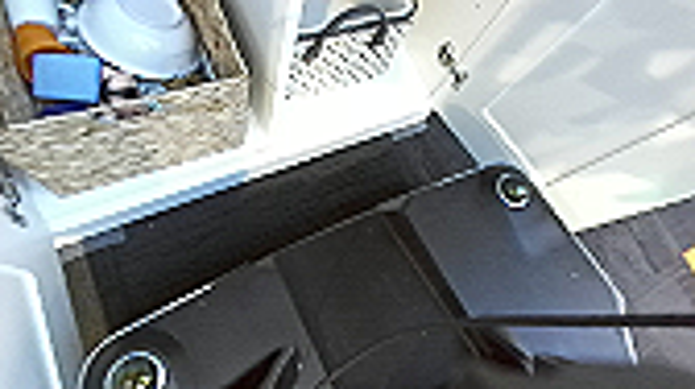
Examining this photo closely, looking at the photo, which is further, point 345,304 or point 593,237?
point 593,237

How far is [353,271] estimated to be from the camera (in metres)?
0.512

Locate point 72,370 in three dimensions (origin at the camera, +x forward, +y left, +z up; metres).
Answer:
(0.475, 0.349, -0.214)

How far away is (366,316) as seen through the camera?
0.482 metres

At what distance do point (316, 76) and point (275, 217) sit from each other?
0.286 meters

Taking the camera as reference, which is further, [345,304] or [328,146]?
[328,146]

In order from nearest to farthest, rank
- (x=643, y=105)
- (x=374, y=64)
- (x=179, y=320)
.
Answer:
(x=179, y=320), (x=643, y=105), (x=374, y=64)

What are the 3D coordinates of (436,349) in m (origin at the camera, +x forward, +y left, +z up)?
(0.474, -0.119, -0.185)

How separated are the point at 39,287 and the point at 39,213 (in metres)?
0.143

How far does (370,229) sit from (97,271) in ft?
1.553

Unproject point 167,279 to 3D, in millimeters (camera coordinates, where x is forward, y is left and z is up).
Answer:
(660, 313, -133)

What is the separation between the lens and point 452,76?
31.01 inches

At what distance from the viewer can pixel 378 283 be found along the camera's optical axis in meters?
0.508

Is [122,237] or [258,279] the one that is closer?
[258,279]

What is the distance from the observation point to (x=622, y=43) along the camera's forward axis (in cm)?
51.8

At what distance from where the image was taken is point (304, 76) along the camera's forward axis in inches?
27.13

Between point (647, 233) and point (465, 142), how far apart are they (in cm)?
60.8

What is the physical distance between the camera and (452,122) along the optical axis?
2.785 feet

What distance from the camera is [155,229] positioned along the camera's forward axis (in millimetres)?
675

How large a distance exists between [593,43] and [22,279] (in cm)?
83.6

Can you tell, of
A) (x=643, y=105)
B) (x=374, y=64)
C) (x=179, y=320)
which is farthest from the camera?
(x=374, y=64)

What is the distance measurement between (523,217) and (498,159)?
267mm

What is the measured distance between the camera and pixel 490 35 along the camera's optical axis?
2.182 ft
